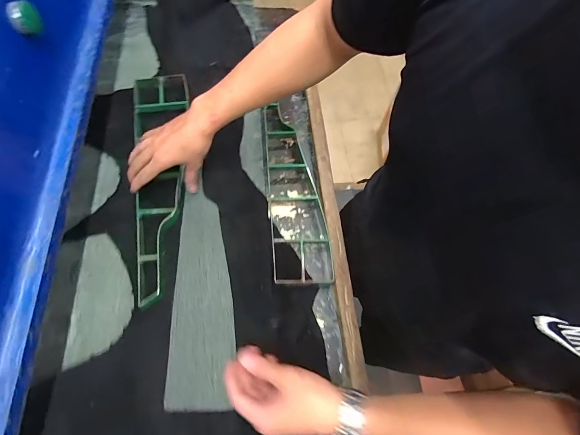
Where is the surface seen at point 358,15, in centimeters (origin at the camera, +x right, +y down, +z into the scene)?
(7.2, -21.5, 33.3)

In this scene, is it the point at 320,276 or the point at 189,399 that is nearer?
the point at 189,399

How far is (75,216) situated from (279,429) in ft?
1.550

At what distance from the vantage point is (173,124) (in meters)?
0.505

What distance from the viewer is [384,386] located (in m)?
0.755

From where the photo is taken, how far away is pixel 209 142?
1.669 feet

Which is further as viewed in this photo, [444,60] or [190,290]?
[190,290]

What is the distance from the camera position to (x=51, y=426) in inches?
16.56

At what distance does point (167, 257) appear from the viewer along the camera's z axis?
0.533 metres

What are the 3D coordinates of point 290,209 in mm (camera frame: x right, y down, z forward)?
(0, -16, 620)

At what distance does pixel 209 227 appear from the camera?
0.556 metres

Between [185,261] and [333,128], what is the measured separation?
1575 mm

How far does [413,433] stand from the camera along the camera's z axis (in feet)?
1.040

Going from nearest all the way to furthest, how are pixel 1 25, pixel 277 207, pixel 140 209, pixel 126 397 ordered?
pixel 1 25
pixel 126 397
pixel 140 209
pixel 277 207

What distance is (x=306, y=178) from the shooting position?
2.137 feet

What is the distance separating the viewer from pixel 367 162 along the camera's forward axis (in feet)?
6.389

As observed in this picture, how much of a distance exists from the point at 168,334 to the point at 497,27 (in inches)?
21.03

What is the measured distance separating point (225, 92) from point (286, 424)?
440 millimetres

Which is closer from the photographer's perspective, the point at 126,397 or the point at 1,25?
the point at 1,25

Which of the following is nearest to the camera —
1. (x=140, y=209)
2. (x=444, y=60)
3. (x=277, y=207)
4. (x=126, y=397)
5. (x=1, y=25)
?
(x=444, y=60)

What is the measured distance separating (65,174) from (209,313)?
0.984 ft

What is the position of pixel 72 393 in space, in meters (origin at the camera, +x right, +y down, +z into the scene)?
(-0.305, 0.247, 0.439)

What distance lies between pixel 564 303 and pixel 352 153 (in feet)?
5.984
